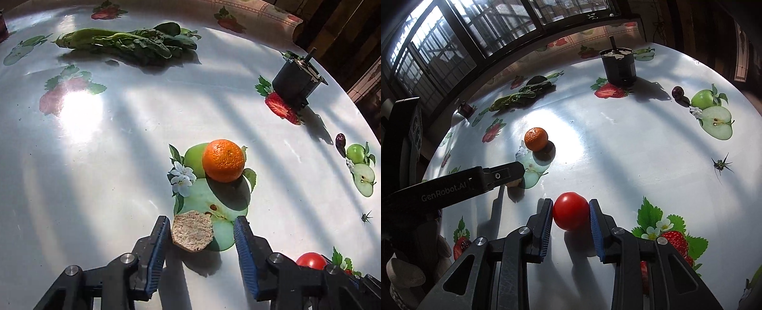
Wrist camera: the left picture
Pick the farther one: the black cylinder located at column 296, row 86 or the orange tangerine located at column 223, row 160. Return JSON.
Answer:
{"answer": "black cylinder"}
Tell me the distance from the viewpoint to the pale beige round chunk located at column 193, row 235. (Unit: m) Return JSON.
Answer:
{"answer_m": 0.111}
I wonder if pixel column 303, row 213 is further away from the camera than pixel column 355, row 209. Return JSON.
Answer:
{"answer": false}
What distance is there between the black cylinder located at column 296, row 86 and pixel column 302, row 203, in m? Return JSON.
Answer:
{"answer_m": 0.160}
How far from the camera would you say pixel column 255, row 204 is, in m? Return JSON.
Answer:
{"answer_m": 0.151}
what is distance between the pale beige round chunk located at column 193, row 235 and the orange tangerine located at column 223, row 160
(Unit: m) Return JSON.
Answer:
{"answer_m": 0.057}
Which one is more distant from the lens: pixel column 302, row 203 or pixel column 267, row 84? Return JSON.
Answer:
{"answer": "pixel column 267, row 84"}
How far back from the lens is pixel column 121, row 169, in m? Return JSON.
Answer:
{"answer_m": 0.139}
